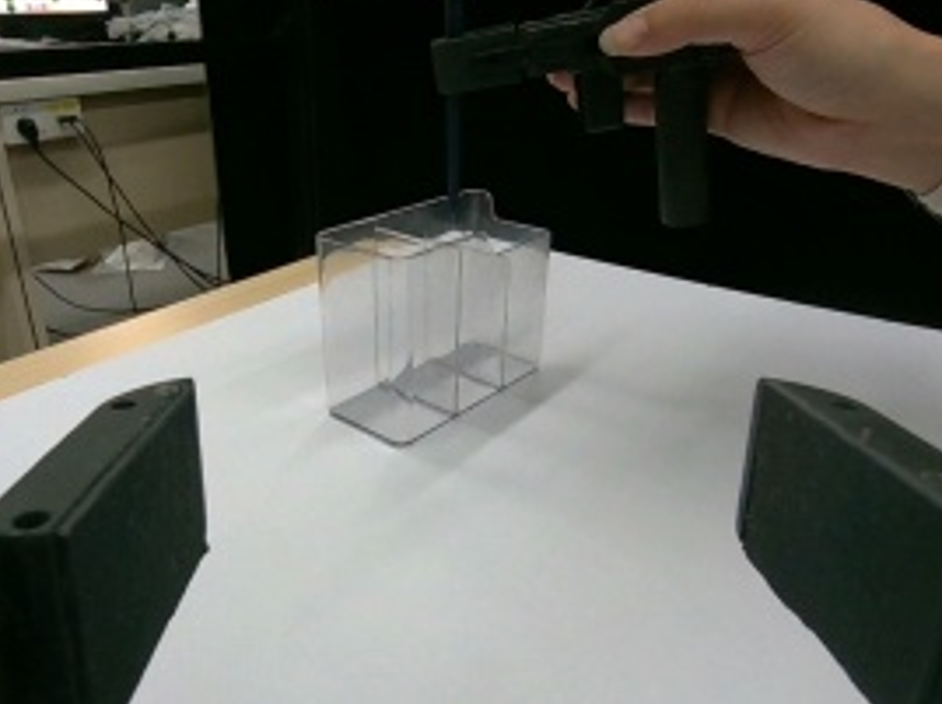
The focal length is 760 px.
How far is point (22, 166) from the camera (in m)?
1.550
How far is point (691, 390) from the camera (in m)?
0.446
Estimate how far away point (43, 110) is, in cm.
154.2
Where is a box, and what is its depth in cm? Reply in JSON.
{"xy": [432, 267], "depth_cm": 35.8}
